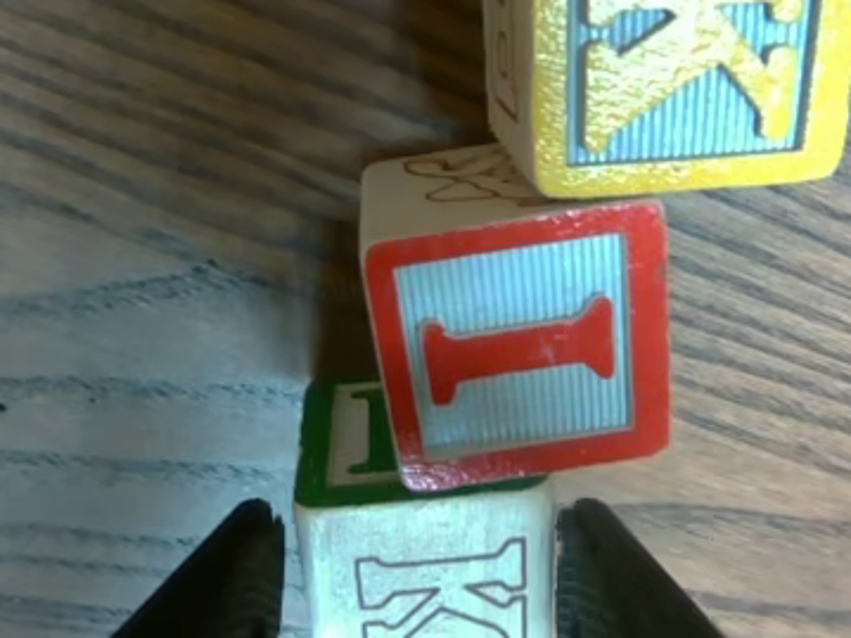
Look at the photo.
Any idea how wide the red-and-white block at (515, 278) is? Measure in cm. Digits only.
2.9
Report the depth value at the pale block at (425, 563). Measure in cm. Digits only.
8.7
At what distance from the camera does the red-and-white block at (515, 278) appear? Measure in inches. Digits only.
3.0
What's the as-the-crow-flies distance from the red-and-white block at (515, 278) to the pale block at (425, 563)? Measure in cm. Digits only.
3.5
